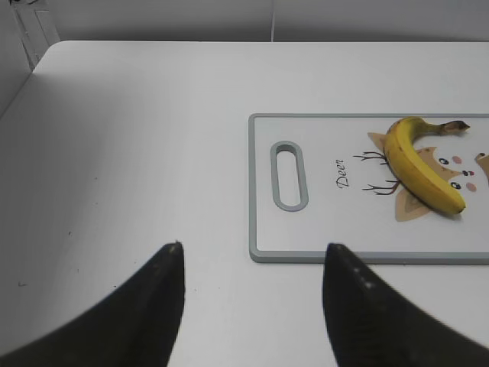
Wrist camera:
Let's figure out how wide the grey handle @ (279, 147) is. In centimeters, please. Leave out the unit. 4.1
